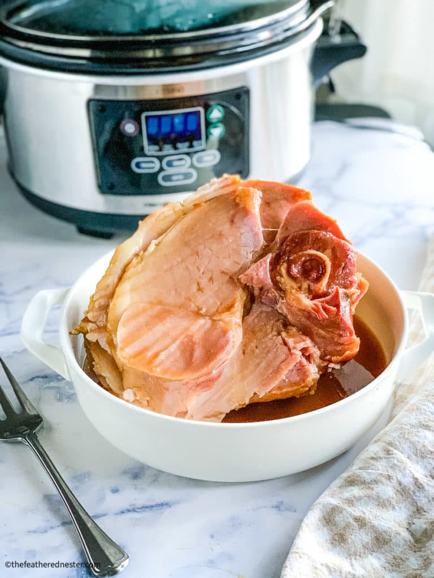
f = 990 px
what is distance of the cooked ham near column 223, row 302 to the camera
75.5 centimeters
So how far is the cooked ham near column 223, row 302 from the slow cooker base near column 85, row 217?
32.6 centimeters
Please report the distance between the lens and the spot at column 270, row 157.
102.7 centimeters
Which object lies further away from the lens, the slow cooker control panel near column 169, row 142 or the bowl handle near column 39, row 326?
The slow cooker control panel
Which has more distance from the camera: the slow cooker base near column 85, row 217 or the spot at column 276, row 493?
The slow cooker base near column 85, row 217
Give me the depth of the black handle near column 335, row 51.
107.2 centimeters
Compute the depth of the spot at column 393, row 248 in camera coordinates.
104.3 centimeters
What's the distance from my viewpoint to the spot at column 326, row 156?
124.0 centimeters
